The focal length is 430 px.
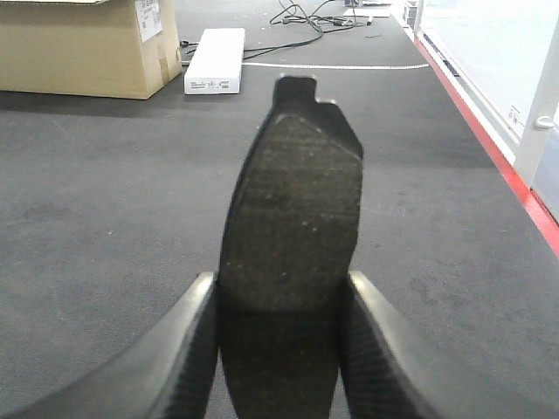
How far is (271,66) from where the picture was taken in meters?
1.319

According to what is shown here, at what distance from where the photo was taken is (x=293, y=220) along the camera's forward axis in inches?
4.50

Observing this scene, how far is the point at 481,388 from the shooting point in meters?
0.072

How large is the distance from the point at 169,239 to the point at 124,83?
60.6 cm

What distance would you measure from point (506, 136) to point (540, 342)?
51.6cm

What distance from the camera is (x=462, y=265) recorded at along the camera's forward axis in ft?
1.794

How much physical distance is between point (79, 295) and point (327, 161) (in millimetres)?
482

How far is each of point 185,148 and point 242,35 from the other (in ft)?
2.415

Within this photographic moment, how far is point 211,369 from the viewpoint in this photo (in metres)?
0.111

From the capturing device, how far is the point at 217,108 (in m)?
1.017

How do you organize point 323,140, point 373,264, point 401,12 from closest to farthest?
point 323,140, point 373,264, point 401,12

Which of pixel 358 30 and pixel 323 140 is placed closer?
pixel 323 140

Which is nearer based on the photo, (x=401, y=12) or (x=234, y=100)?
(x=234, y=100)

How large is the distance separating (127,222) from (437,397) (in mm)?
615

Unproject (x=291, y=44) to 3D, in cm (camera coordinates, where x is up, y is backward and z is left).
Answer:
(53.4, -153.8, -4.4)

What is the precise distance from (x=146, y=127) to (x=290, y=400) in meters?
0.871

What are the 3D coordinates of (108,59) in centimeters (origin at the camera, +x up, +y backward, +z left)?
(31.8, -102.6, 39.9)

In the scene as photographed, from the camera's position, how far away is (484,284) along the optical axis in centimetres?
51.9

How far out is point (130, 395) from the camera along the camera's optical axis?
6.9 centimetres

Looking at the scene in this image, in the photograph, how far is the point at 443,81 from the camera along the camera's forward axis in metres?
1.170

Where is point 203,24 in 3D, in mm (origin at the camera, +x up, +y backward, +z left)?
(723, -1850, 317)

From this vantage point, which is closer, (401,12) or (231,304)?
(231,304)

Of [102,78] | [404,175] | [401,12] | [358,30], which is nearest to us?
[404,175]
